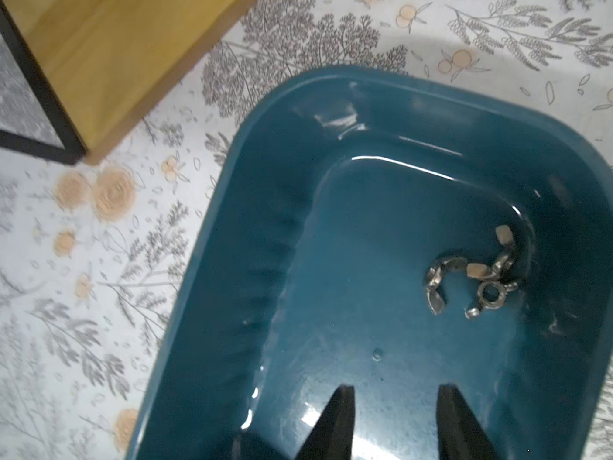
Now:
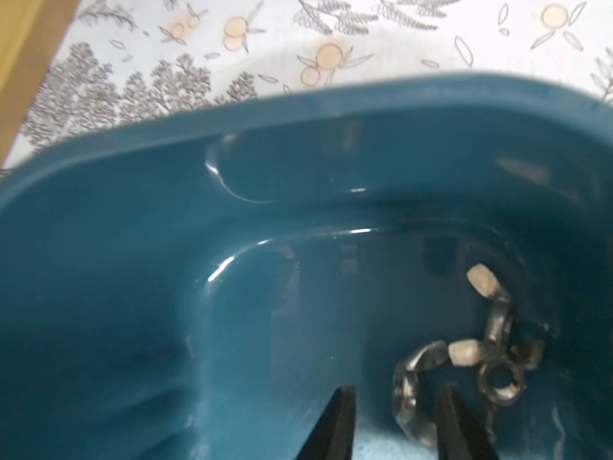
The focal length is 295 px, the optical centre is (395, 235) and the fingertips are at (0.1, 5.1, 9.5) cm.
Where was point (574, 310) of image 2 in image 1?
[549, 267]
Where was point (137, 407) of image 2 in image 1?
[279, 216]
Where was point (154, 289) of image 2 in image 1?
[314, 157]
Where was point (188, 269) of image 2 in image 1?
[329, 155]
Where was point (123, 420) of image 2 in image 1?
[274, 219]
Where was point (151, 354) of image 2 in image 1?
[294, 192]
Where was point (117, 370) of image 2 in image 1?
[281, 191]
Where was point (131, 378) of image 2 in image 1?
[284, 200]
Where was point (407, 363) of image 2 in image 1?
[441, 261]
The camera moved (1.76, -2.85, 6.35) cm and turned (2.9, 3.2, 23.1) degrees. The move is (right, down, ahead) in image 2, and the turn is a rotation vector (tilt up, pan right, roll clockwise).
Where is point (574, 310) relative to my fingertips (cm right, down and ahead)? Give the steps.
Same point in image 1: (549, 267)
Lens distortion: small
With the camera's turn undone = (549, 267) rotated by (-2.9, -3.2, -23.1) degrees = (532, 222)
Disparity in y = 222 - 310 = -88 px
Pixels from centre = 222 - 235 = -13 px
Depth = (focal length * move down - pixels from centre * move ahead) / disparity = (295 * (-2.85) - (-13) * 6.35) / (-88) = (-840.75 - (-82.55)) / (-88) = -758.2 / (-88) = 8.6 cm
Right of the camera = (x - centre x) * depth / focal length = (574 - 395) * 8.6 / 295 = 5.2 cm
Down from the camera = (y - centre y) * depth / focal length = (310 - 235) * 8.6 / 295 = 2.2 cm
Offset = (right, down, depth) - fingertips = (5.2, 2.2, 8.6) - (0.1, 5.1, 9.5) = (5.1, -2.9, -0.9) cm
Would closing now pinch that exact spot? no
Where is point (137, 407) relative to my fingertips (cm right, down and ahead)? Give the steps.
Same point in image 1: (279, 216)
Lens distortion: small
With the camera's turn undone = (279, 216) rotated by (-2.9, -3.2, -23.1) degrees = (265, 282)
Disparity in x = 265 - 137 = 128 px
Pixels from centre = 265 - 395 = -130 px
Depth = (focal length * move right - pixels from centre * move ahead) / disparity = (295 * 1.76 - (-130) * 6.35) / 128 = (519.2 - (-825.5)) / 128 = 1344.7 / 128 = 10.5 cm
Right of the camera: about -9.2 cm
Down from the camera: about 5.8 cm
Offset = (right, down, depth) - fingertips = (-9.2, 5.8, 10.5) - (0.1, 5.1, 9.5) = (-9.3, 0.7, 1.0) cm
Would closing now pinch that exact spot? no
